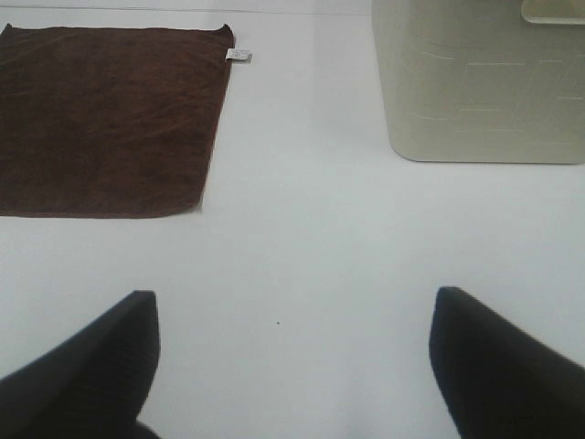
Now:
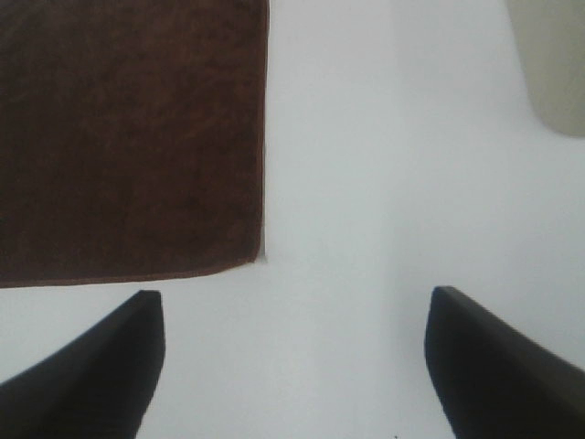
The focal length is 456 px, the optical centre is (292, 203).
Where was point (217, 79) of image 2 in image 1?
[185, 102]
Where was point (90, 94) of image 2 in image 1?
[82, 99]
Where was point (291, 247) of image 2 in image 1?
[222, 205]
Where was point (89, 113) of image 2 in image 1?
[79, 110]
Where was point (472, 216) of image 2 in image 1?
[351, 197]
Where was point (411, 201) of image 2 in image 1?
[313, 186]
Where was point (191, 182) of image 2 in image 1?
[153, 159]
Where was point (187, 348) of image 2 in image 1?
[127, 263]
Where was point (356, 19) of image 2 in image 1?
[290, 84]
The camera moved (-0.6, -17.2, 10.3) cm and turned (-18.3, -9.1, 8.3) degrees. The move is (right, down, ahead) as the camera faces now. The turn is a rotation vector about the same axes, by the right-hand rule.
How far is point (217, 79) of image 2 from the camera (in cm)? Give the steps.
Same point in image 1: (185, 102)
Lens distortion: small
Corrected for the turn = (185, 102) rotated by (18.3, 9.1, -8.3) degrees = (225, -49)
Parallax in y = -49 - 79 = -128 px
Pixels from centre = -49 - 203 = -252 px
Depth = (focal length * move down - pixels from centre * move ahead) / parallax = (456 * (-17.2) - (-252) * 10.3) / (-128) = (-7843.2 - (-2595.6)) / (-128) = -5247.6 / (-128) = 41.0 cm
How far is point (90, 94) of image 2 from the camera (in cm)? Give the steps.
Same point in image 1: (82, 99)
Lens distortion: small
Corrected for the turn = (82, 99) rotated by (18.3, 9.1, -8.3) degrees = (121, -29)
Parallax in y = -29 - 94 = -123 px
Pixels from centre = -29 - 203 = -232 px
Depth = (focal length * move down - pixels from centre * move ahead) / parallax = (456 * (-17.2) - (-232) * 10.3) / (-123) = (-7843.2 - (-2389.6)) / (-123) = -5453.6 / (-123) = 44.3 cm
